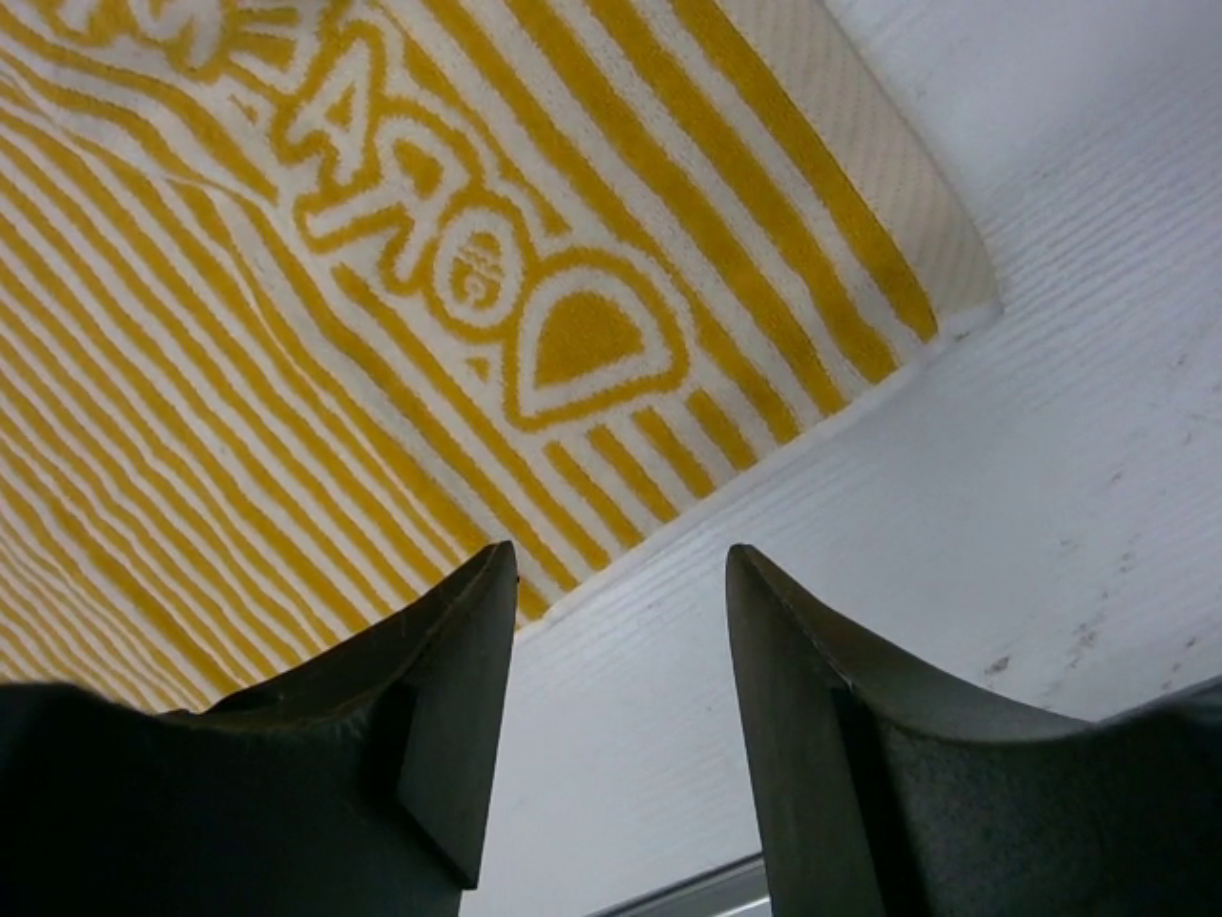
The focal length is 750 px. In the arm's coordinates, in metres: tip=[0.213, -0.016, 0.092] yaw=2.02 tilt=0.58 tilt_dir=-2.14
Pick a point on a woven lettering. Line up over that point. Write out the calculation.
Woven lettering: at (459, 230)
Where the gripper would land: (715, 429)
Error right in the image ≈ -0.079 m
Error up in the image ≈ 0.055 m
Image right, in the arm's axes = (cos(yaw), sin(yaw)) = (cos(2.02), sin(2.02)) = (-0.434, 0.901)
Image up, in the arm's axes = (-sin(yaw), cos(yaw)) = (-0.901, -0.434)
Move = error right × image right + error up × image up = -0.079 × (-0.434, 0.901) + 0.055 × (-0.901, -0.434) = (-0.015, -0.095) m
Goal = tip + move = (0.213, -0.016) + (-0.015, -0.095) = (0.198, -0.111) m
Length of the move = √((-0.015)² + (-0.095)²) = 0.096 m
Lined up before the move (within 0.02 m)? 0.096 ≥ 0.02, so no
